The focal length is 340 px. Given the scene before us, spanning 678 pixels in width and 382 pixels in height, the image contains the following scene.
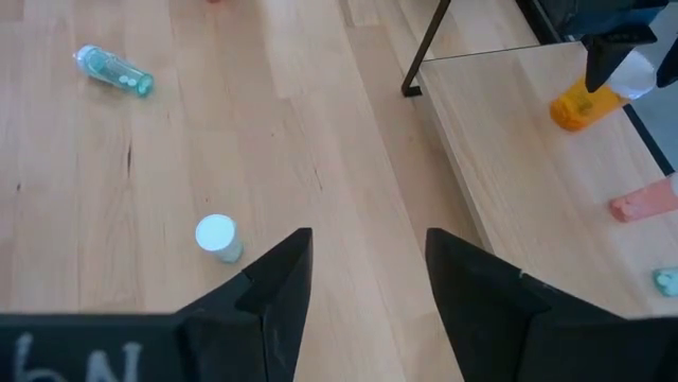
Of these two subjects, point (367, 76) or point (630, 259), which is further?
point (367, 76)

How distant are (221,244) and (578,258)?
11.10 inches

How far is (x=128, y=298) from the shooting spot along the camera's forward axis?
0.889ft

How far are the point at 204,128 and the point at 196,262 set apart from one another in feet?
0.421

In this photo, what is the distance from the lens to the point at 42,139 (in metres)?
0.309

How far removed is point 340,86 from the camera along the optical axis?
36.9 centimetres

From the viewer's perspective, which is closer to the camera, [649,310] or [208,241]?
[208,241]

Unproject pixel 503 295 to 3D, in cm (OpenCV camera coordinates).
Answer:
(3.2, 2.1, 6.7)

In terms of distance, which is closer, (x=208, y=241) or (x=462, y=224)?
(x=208, y=241)

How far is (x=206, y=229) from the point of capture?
0.237 metres

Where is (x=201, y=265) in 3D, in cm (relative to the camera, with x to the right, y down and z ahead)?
(-11.5, 6.4, 28.6)

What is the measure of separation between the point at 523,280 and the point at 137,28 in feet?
1.426

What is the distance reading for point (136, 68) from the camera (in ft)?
1.096

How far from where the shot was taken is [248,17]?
1.273 ft

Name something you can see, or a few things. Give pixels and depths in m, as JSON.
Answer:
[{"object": "pink bottle", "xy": [641, 202], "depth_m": 0.275}, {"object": "small white-capped bottle", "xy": [217, 236], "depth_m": 0.237}, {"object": "upright orange medicine bottle", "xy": [577, 106], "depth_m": 0.307}]

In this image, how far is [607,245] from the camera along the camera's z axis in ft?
0.939

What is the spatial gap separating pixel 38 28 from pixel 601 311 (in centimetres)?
49.7

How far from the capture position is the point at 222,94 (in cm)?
34.8
